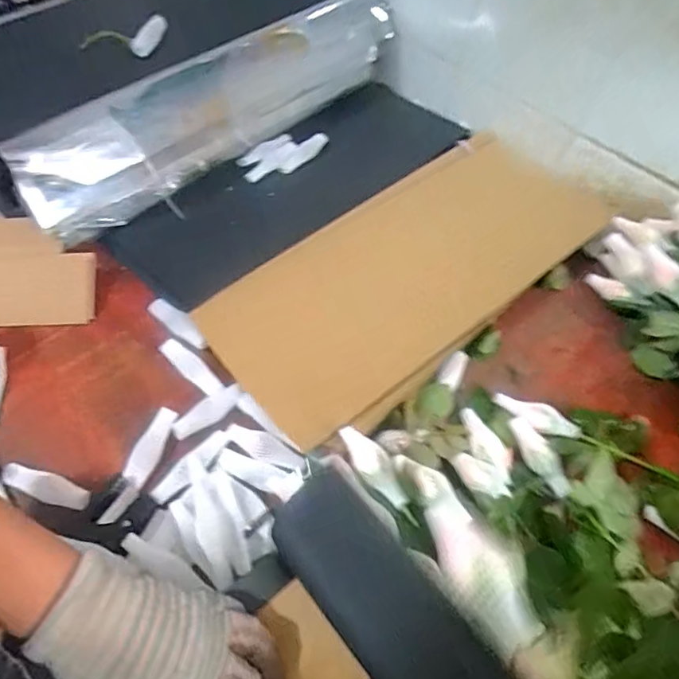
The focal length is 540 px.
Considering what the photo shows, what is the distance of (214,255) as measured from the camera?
0.694m

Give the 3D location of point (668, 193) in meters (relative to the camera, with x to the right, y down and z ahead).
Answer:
(0.431, -0.194, 0.738)

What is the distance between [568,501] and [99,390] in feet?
1.584

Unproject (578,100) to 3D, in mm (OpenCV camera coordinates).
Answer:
(322, -325, 746)

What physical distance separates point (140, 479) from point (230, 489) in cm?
9.0

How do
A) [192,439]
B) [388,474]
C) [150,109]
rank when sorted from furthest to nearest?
[150,109], [192,439], [388,474]

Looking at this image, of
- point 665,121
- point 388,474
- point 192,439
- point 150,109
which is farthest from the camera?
point 665,121

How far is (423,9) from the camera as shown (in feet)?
2.610

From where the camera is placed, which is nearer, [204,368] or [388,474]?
[388,474]

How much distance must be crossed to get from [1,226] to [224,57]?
0.352m

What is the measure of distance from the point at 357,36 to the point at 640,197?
0.472 m

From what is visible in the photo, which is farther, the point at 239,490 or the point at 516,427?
the point at 516,427

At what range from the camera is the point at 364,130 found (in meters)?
0.845

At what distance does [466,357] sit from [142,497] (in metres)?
0.369

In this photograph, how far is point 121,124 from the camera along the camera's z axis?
60.9 cm

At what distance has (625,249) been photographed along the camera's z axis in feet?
2.226

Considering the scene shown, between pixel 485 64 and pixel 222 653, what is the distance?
2.703ft

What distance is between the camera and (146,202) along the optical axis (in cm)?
68.0

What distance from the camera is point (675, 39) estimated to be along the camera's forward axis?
62.7cm

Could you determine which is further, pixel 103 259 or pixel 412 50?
pixel 412 50

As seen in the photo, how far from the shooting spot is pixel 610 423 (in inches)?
22.91

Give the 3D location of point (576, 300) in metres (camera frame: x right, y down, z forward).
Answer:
(0.300, -0.051, 0.712)

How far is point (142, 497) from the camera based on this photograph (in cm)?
49.4
